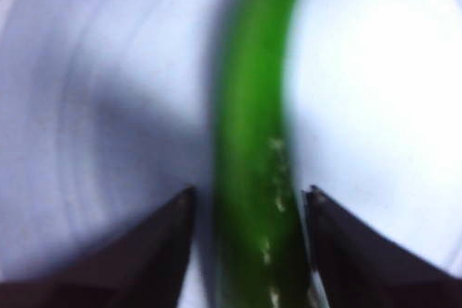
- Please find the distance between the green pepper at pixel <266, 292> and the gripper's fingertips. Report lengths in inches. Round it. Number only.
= 1
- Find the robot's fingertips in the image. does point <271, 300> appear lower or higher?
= lower
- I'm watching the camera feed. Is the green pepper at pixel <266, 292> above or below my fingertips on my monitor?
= below
